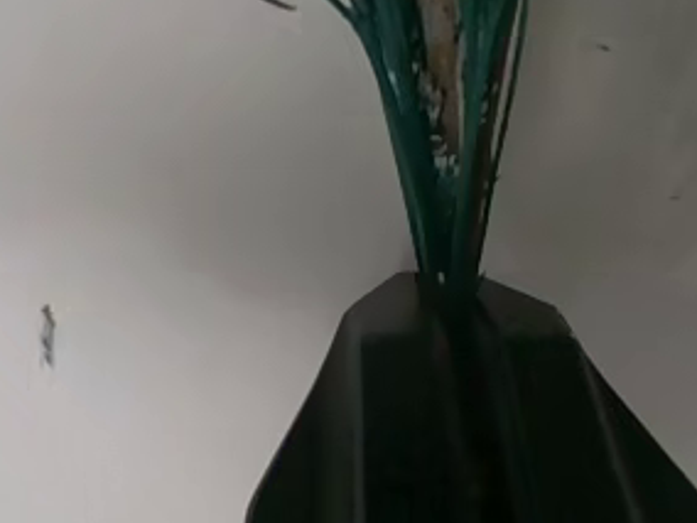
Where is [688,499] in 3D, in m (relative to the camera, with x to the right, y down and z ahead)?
(0.024, 0.017, 0.070)

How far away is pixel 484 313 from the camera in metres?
0.086

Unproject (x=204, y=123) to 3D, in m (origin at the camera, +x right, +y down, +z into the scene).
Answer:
(-0.015, -0.015, 0.103)

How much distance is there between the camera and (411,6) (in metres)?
0.089

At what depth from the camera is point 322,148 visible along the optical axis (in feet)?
0.342

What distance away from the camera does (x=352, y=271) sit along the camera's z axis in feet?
0.351

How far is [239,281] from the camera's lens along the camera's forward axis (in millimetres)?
107

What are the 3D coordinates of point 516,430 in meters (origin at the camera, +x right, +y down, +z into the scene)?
(0.012, 0.012, 0.071)

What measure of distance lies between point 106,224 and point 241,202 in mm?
15

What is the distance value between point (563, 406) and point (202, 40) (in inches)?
2.13

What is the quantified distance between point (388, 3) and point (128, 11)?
0.095ft

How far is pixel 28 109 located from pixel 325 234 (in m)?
0.034

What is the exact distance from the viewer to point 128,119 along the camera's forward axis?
10.2 cm

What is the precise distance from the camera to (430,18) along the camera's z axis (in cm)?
9.0

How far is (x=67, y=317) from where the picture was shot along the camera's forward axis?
0.107 meters

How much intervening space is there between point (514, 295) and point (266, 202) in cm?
3.0

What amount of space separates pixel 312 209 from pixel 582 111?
31 mm

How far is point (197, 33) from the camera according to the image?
10.1cm
